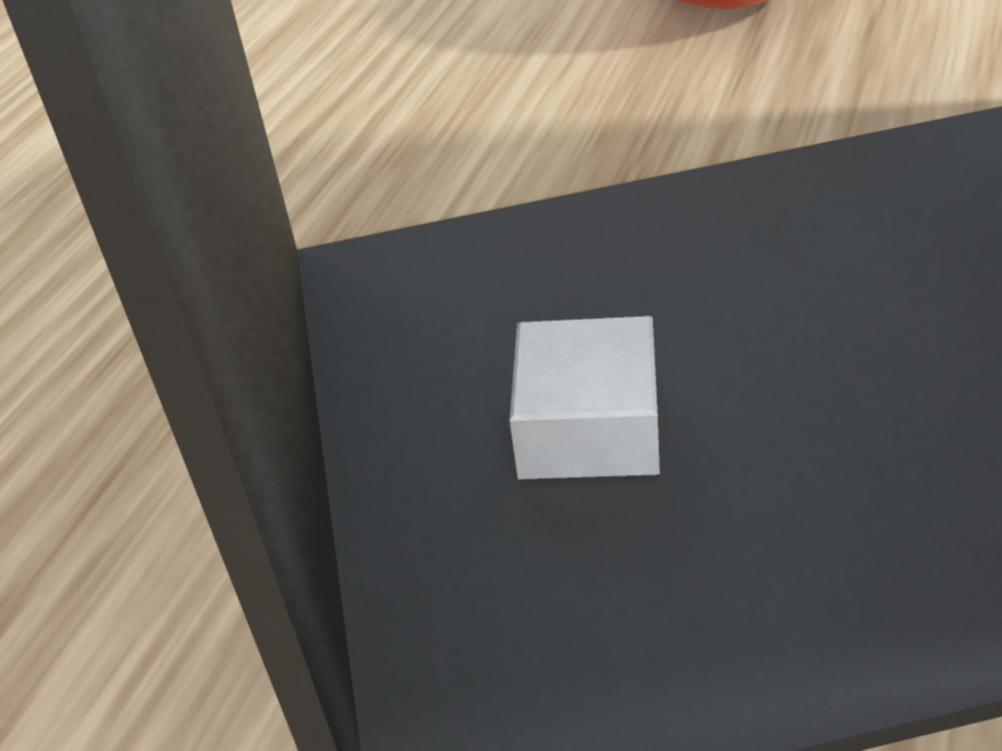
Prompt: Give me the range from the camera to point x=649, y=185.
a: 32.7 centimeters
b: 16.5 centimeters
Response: a

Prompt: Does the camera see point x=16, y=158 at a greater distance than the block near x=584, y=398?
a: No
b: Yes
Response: b

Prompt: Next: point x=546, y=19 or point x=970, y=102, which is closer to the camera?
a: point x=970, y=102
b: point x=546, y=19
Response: a

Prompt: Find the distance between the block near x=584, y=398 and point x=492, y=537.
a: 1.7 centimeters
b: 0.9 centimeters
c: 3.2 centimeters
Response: c

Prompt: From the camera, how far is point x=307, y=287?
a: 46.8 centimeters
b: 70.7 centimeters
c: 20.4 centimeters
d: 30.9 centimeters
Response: d

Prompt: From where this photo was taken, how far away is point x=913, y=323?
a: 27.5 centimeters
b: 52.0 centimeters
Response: a

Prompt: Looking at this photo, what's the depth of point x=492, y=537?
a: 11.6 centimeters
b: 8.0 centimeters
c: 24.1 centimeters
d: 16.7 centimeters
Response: c

